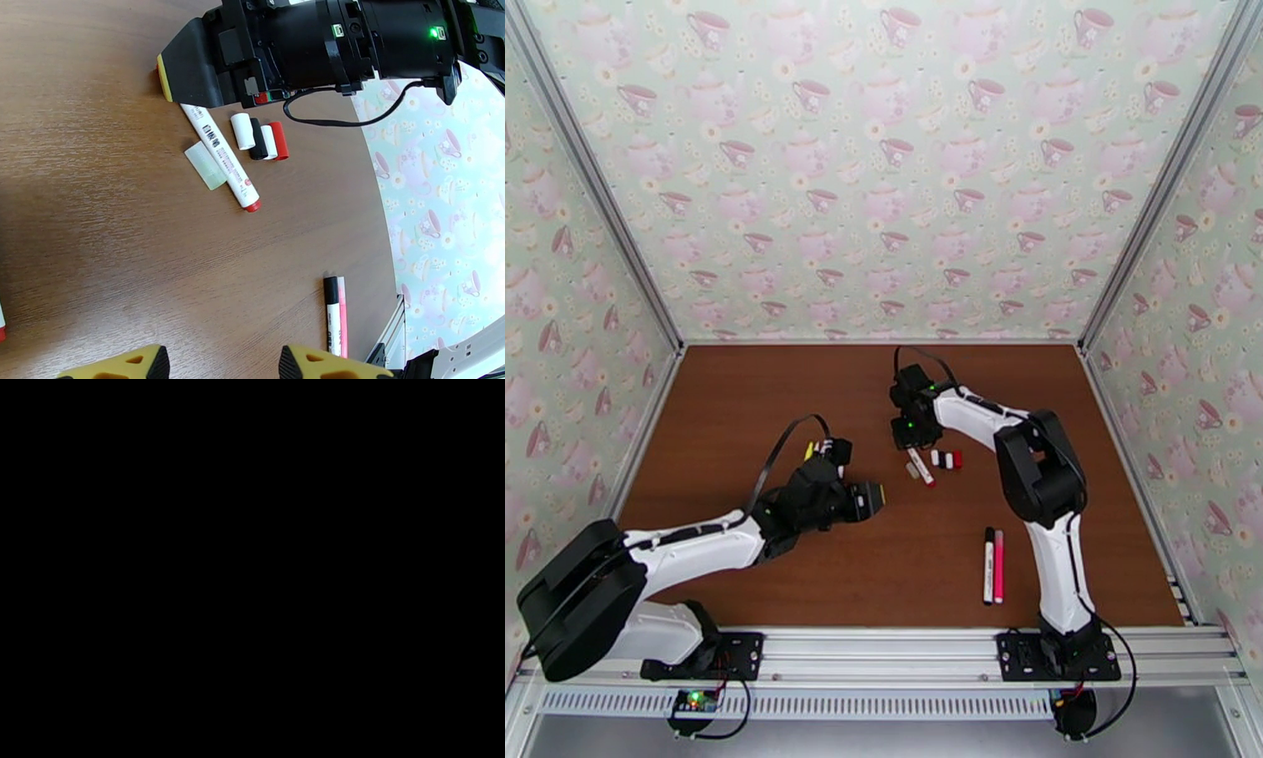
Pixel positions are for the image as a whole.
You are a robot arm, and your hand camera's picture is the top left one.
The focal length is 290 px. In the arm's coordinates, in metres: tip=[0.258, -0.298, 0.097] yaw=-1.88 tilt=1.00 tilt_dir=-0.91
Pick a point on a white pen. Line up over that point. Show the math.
White pen: at (222, 158)
Spot straight below the gripper: (133, 326)
Gap right in the picture ≈ 0.060 m
Gap up in the picture ≈ 0.123 m
Picture right, in the arm's axes = (cos(yaw), sin(yaw)) = (cos(-1.88), sin(-1.88)) = (-0.304, -0.953)
Picture up, in the arm's axes = (-sin(yaw), cos(yaw)) = (0.953, -0.304)
Move = gap right × picture right + gap up × picture up = 0.060 × (-0.304, -0.953) + 0.123 × (0.953, -0.304) = (0.099, -0.095) m
Goal = tip + move = (0.258, -0.298) + (0.099, -0.095) = (0.357, -0.393) m
Distance to move = √(0.099² + (-0.095)²) = 0.137 m
Lined up before the move (within 0.02 m)? 0.137 ≥ 0.02, so no
